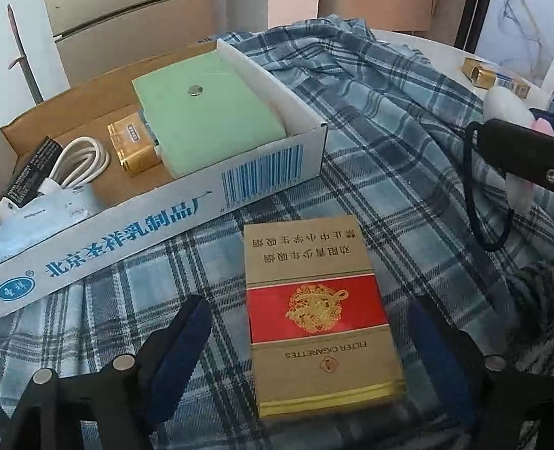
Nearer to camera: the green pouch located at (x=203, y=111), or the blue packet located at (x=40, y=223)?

The blue packet

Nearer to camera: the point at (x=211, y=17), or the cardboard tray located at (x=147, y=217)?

The cardboard tray located at (x=147, y=217)

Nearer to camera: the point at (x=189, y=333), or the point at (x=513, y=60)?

The point at (x=189, y=333)

